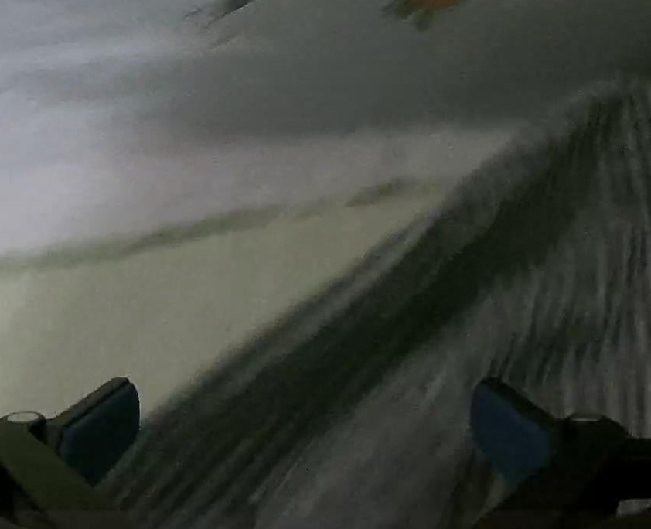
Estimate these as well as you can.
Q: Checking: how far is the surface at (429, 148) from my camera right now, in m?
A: 0.332
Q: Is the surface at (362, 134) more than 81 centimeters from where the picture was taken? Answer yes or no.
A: no
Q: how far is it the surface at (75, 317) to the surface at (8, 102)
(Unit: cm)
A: 14.6
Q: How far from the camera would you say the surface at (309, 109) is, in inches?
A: 12.7
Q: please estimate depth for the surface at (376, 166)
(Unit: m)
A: 0.340
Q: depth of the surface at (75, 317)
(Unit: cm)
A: 31.1
